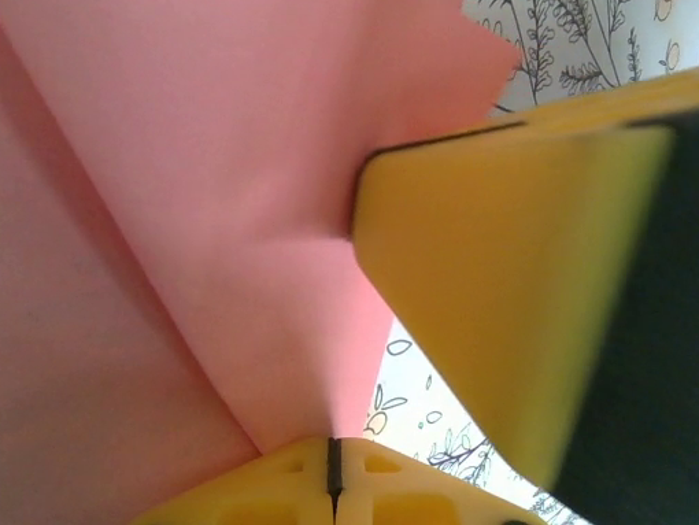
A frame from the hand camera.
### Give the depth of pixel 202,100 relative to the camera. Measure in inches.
2.5 in

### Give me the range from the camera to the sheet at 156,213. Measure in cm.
6.3 cm

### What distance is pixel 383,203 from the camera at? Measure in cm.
6.9 cm

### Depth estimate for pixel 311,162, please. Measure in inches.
2.9 in

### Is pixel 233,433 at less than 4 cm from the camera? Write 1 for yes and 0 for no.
0

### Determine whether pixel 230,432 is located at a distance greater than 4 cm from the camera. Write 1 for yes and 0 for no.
1

